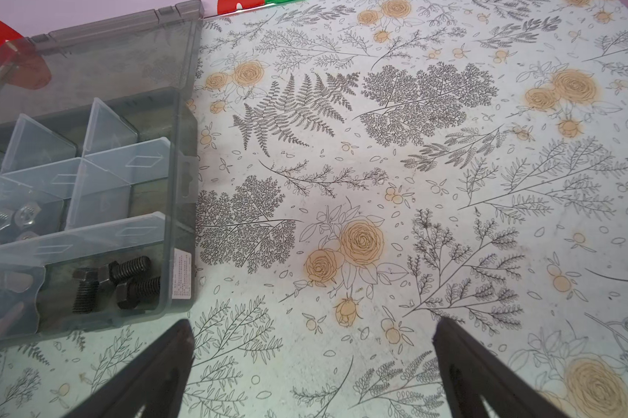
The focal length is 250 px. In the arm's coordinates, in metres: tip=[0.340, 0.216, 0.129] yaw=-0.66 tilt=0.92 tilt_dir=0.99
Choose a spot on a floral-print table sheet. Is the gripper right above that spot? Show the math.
Floral-print table sheet: at (435, 141)
Going straight down, the gripper lands at: (328, 326)
Gap right in the image ~ 0.114 m
Gap up in the image ~ 0.156 m
Image right, in the arm's axes = (cos(yaw), sin(yaw)) = (cos(-0.66), sin(-0.66)) = (0.790, -0.613)
Image up, in the arm's axes = (-sin(yaw), cos(yaw)) = (0.613, 0.790)
Move = gap right * image right + gap up * image up = 0.114 * (0.790, -0.613) + 0.156 * (0.613, 0.790) = (0.186, 0.053) m
Target = tip + move = (0.340, 0.216) + (0.186, 0.053) = (0.526, 0.269) m
Distance to move = sqrt(0.186**2 + 0.053**2) = 0.193 m
Lined up (within 0.02 m)? 0.193 >= 0.02, so no
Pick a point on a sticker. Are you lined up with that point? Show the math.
Sticker: at (182, 257)
Going straight down, the gripper lands at: (328, 326)
Gap right in the image ~ -0.114 m
Gap up in the image ~ 0.049 m
Image right, in the arm's axes = (cos(yaw), sin(yaw)) = (cos(-0.66), sin(-0.66)) = (0.790, -0.613)
Image up, in the arm's axes = (-sin(yaw), cos(yaw)) = (0.613, 0.790)
Move = gap right * image right + gap up * image up = -0.114 * (0.790, -0.613) + 0.049 * (0.613, 0.790) = (-0.060, 0.109) m
Target = tip + move = (0.340, 0.216) + (-0.060, 0.109) = (0.280, 0.325) m
Distance to move = sqrt((-0.060)**2 + 0.109**2) = 0.124 m
Lined up (within 0.02 m)? 0.124 >= 0.02, so no
